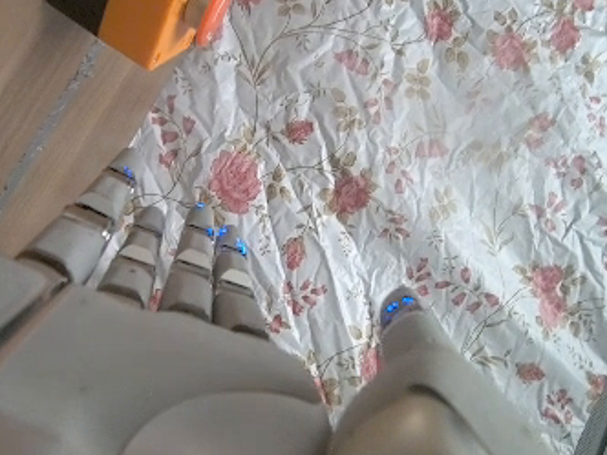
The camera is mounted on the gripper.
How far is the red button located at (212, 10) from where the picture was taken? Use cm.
Estimated at 20.8 centimeters.

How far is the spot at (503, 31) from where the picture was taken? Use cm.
Estimated at 65.9 centimeters.

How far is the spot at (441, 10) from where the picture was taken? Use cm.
Estimated at 64.3 centimeters.

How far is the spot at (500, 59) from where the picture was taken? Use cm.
Estimated at 66.3 centimeters.

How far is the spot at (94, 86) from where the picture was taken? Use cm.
Estimated at 31.2 centimeters.

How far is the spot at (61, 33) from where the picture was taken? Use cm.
Estimated at 22.6 centimeters.

